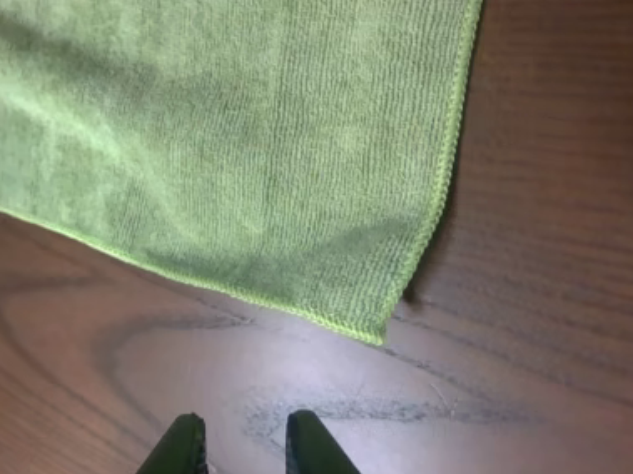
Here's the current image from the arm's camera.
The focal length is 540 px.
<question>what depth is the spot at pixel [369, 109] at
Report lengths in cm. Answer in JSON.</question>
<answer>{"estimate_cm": 19.9}</answer>
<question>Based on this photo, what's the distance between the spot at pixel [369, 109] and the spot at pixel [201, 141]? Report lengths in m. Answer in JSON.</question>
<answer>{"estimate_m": 0.074}</answer>
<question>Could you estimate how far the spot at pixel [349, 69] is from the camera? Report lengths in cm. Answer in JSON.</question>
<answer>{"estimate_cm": 20.1}</answer>
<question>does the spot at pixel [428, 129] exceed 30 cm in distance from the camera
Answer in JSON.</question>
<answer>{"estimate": false}</answer>
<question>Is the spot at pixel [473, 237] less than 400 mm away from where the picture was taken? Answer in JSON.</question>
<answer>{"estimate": true}</answer>
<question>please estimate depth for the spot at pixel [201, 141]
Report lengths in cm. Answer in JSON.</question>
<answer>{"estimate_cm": 22.8}</answer>
